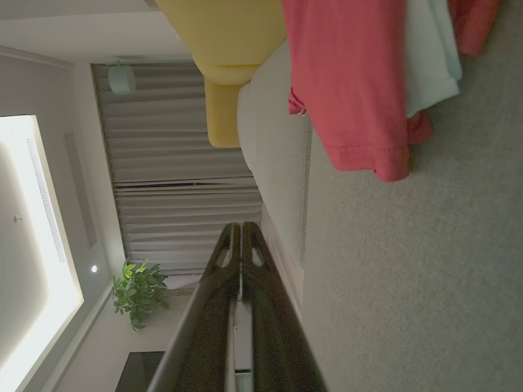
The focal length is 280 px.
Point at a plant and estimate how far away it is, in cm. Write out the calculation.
Pixel: (137, 292)
Endpoints: (116, 309), (161, 274)
Apparent size = √((161 - 116)² + (309 - 274)²) = 57 px
Real size ≈ 65.7 cm
Depth = focal length × real size / apparent size = 280 × 65.7 / 57 = 322.7 cm
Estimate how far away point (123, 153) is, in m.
3.68
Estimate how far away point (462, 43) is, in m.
0.12
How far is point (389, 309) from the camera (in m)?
0.19
